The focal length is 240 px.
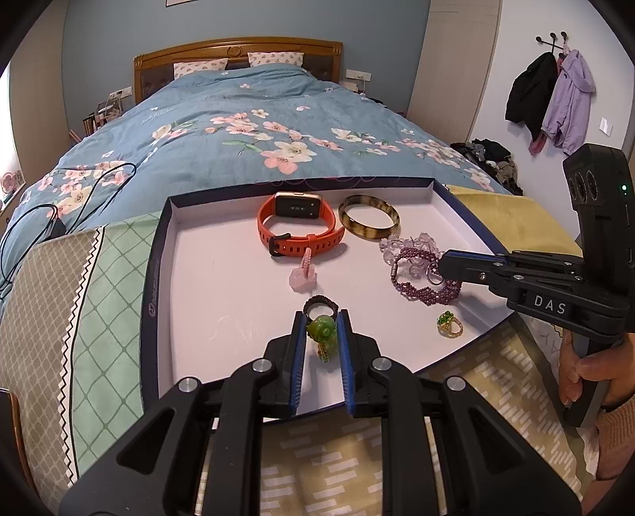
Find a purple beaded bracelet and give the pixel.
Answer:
(420, 278)

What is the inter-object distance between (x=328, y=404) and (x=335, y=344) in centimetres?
3.6

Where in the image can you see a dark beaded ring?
(320,305)

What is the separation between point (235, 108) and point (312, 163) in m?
0.478

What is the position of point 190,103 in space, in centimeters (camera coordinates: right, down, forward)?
(-52.4, -61.7, 74.3)

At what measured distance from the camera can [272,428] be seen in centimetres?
10.6

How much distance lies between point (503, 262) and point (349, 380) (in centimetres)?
13.9

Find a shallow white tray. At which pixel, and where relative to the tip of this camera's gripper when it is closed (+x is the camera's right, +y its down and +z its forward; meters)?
[190,278], offset (-0.097, -0.018, 0.034)

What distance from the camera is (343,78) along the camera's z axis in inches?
72.51

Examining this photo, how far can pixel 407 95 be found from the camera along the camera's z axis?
2.091 metres

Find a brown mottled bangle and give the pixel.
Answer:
(369, 217)

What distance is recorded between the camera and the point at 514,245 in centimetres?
25.7

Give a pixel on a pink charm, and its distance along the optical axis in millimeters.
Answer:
(303, 278), 168 millimeters

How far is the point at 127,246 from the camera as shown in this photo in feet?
0.573

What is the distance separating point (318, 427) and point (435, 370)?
85 mm

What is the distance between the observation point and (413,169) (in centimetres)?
56.3

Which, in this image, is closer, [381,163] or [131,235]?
[131,235]

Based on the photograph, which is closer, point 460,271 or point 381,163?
point 460,271

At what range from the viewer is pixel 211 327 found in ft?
0.465

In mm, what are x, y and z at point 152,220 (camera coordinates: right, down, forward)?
(-168, -35, 200)

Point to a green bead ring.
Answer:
(323, 330)

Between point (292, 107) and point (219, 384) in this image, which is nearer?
point (219, 384)

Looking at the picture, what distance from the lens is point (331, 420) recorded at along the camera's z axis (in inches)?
4.44
